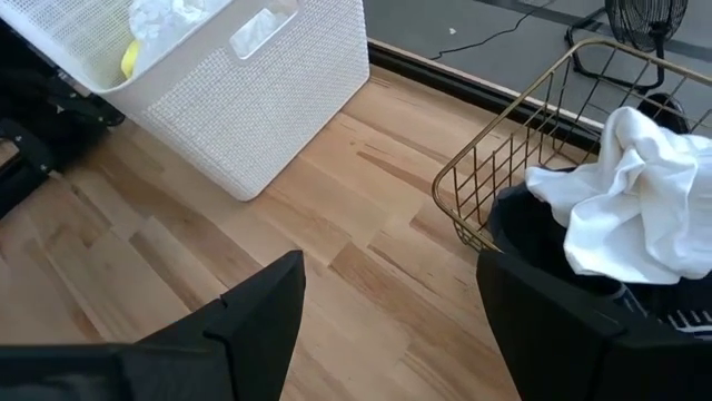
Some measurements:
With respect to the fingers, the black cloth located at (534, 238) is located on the right.
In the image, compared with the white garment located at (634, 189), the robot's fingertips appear lower.
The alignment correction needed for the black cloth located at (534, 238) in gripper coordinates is 14 cm right and 9 cm down.
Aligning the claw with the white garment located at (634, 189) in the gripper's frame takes 18 cm right and 3 cm down.
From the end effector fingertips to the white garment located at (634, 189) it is 24 cm.
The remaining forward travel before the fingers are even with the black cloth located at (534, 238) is 19 cm.
